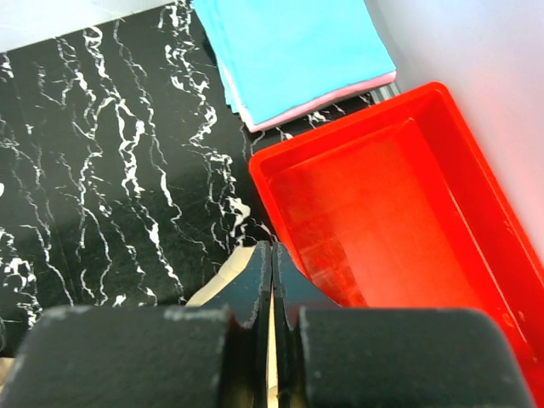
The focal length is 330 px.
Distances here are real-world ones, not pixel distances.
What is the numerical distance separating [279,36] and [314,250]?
30.6 centimetres

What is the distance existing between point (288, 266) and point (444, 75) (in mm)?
469

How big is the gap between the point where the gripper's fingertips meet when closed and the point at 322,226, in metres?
0.341

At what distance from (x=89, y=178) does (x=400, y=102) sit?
44.7 cm

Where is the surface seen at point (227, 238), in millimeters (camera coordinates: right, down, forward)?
(-69, 44, 476)

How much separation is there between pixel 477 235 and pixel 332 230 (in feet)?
0.702

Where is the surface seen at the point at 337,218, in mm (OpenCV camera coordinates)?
(90, 15, 486)

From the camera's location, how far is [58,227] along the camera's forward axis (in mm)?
464

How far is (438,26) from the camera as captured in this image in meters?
0.444

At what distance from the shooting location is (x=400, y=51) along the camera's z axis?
53.1 centimetres

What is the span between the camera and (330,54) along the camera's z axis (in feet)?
1.505

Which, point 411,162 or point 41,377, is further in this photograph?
point 411,162

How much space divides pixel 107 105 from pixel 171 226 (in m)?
0.208

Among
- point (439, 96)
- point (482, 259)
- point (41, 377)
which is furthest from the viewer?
point (482, 259)

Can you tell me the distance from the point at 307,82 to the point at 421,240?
0.281 m

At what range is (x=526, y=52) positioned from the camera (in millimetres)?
350

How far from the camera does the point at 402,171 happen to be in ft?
1.653

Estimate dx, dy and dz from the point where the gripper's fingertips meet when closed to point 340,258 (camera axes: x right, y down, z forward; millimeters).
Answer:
(95, 54, 328)

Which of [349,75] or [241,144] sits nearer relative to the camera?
[349,75]

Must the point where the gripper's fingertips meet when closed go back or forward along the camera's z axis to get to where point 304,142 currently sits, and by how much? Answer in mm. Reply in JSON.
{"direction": "forward", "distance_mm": 272}

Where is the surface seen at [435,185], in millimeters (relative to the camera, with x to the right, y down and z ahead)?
(243, -33, 502)

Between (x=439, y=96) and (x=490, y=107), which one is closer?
(x=490, y=107)

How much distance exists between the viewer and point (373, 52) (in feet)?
1.514

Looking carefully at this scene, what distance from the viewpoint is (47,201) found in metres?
0.468

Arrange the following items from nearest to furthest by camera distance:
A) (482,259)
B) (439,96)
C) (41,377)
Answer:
1. (41,377)
2. (439,96)
3. (482,259)

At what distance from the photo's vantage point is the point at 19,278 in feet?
1.476

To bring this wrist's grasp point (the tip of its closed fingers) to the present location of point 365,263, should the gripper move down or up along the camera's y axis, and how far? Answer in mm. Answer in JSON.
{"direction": "down", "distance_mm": 61}
